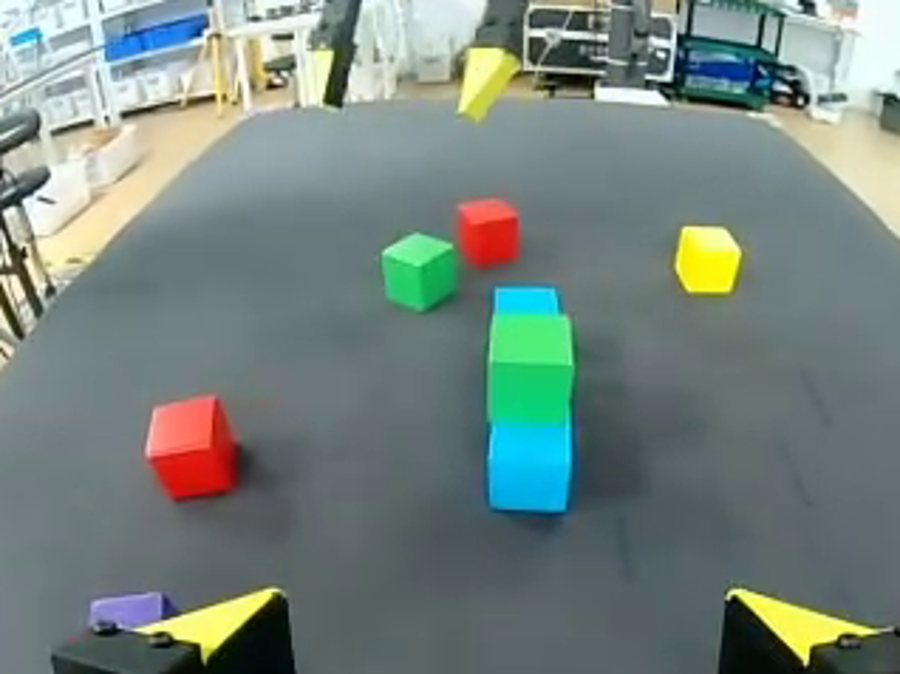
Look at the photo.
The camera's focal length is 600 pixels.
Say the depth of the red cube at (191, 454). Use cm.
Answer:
~21.1 centimetres.
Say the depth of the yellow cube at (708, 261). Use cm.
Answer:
~34.3 centimetres.
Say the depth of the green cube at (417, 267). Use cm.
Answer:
~31.2 centimetres.
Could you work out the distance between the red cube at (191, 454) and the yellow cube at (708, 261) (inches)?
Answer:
~11.6 inches.
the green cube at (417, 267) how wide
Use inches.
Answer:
~1.6 inches.
